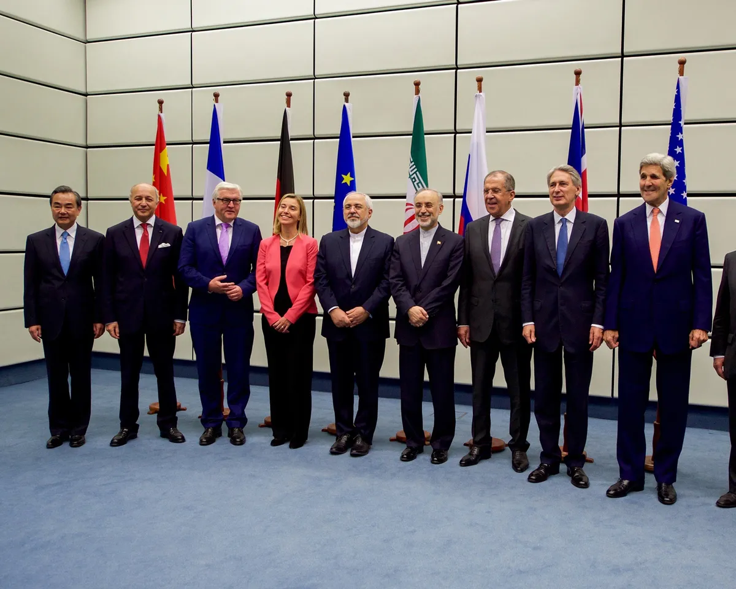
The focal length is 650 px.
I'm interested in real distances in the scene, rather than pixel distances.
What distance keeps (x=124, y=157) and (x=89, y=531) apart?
4.34 m

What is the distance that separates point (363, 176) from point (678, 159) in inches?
97.1

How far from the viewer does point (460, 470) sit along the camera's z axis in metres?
3.45

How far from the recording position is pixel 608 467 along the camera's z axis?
3547 mm

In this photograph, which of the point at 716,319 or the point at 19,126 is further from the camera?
the point at 19,126

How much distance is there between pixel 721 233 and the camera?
4461 mm

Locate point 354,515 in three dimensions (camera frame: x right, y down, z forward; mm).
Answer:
(-57, 963, 2822)

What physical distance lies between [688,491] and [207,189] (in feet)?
12.1

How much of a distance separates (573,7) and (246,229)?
2.91 metres

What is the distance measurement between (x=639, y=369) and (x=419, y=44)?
10.7 ft

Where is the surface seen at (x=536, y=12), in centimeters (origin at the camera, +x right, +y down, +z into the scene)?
(126, -210, 484)

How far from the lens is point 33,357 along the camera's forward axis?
583 cm

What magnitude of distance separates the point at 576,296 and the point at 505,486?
1008 mm

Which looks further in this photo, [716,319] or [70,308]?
[70,308]

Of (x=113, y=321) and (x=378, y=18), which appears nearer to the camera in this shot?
(x=113, y=321)

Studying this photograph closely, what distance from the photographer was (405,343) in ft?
11.9

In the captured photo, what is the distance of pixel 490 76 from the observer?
4992 mm

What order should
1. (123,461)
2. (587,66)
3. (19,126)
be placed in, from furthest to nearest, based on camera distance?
1. (19,126)
2. (587,66)
3. (123,461)

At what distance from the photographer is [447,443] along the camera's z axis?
364cm

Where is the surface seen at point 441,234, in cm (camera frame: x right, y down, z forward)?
(40, -33, 358)

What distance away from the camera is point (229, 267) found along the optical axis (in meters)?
3.89

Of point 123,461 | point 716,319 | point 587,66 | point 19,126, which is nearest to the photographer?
point 716,319

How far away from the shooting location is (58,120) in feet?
19.7
